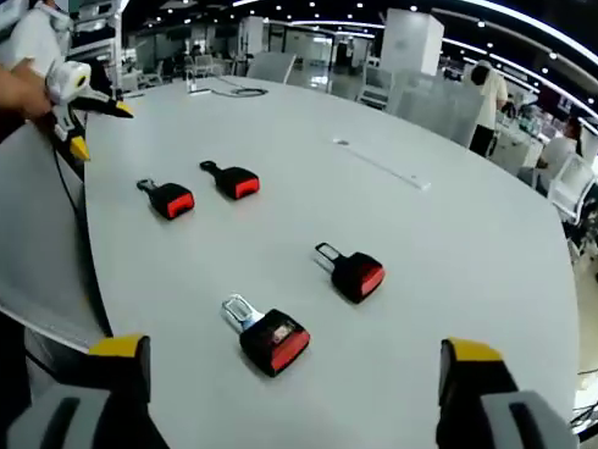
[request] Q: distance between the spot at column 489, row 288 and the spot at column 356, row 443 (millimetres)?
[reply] The straight-line distance between the spot at column 489, row 288 and the spot at column 356, row 443 is 294 millimeters.
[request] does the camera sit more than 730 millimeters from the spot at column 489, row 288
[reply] no
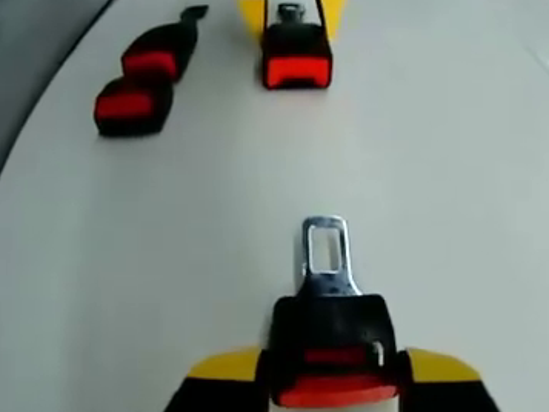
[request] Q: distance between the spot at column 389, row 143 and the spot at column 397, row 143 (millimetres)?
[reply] The straight-line distance between the spot at column 389, row 143 and the spot at column 397, row 143 is 6 millimeters.
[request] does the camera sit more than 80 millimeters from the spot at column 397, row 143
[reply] yes
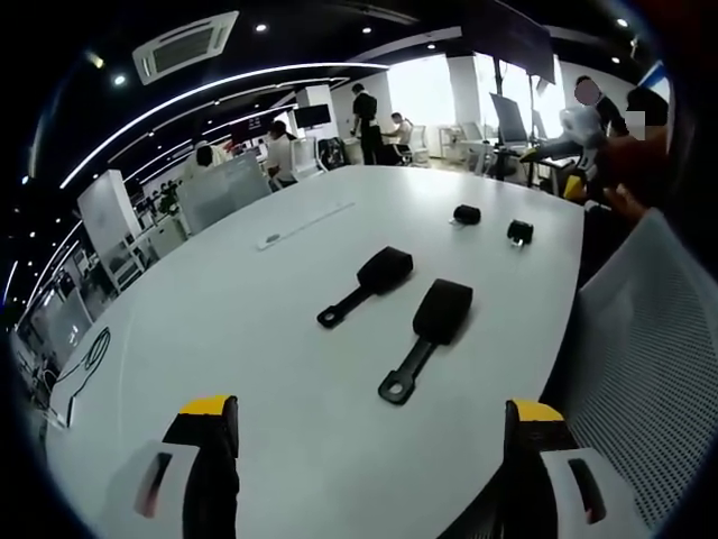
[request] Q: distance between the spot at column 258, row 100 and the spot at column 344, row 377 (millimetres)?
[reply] The straight-line distance between the spot at column 258, row 100 and the spot at column 344, row 377 is 6799 millimeters.
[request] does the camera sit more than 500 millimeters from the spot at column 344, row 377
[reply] no
